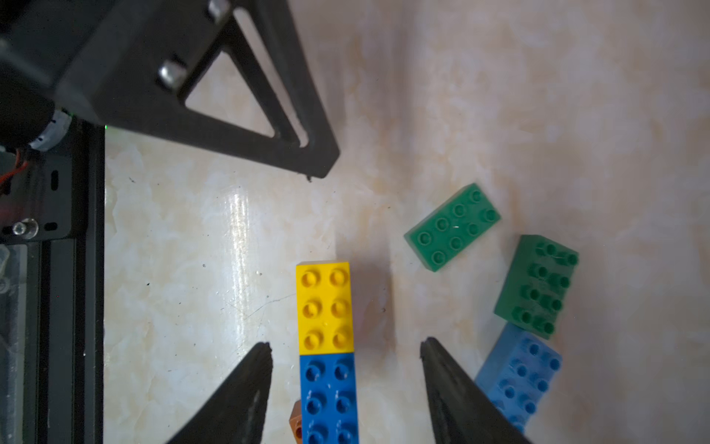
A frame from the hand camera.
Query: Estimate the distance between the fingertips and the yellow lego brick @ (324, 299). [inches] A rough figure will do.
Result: ~2 inches
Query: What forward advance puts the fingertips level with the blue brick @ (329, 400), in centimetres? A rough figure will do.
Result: ~2 centimetres
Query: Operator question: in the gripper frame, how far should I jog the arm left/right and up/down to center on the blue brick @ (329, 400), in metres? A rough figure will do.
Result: left by 0.01 metres and down by 0.06 metres
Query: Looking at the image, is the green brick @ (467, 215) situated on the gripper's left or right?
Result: right
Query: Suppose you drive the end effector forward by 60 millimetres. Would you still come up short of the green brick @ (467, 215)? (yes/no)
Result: yes
